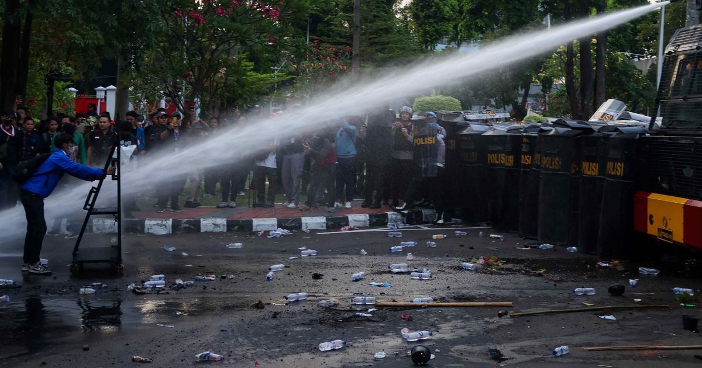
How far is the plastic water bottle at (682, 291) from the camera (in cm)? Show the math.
Edge pixels: (671, 289), (693, 291)
Physical size ~ 22.4 cm
Size in the image = sqrt((693 - 671)**2 + (291 - 289)**2) = 22 px
Focal length ~ 790 px
Depth = focal length * physical size / size in the image = 790 * 22.4 / 22 = 804.4 cm
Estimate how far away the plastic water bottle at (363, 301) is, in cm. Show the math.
Edge pixels: (351, 300), (376, 300)
Physical size ~ 23.0 cm
Size in the image = 376 - 351 = 25 px
Depth = focal length * physical size / size in the image = 790 * 23.0 / 25 = 726.8 cm
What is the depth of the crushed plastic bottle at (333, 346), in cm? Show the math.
Edge pixels: (318, 348), (345, 342)
Physical size ~ 20.8 cm
Size in the image = sqrt((345 - 318)**2 + (348 - 342)**2) = 28 px
Depth = focal length * physical size / size in the image = 790 * 20.8 / 28 = 586.9 cm
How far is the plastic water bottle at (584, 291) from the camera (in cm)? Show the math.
Edge pixels: (572, 291), (595, 291)
Physical size ~ 22.2 cm
Size in the image = 595 - 572 = 23 px
Depth = focal length * physical size / size in the image = 790 * 22.2 / 23 = 762.5 cm
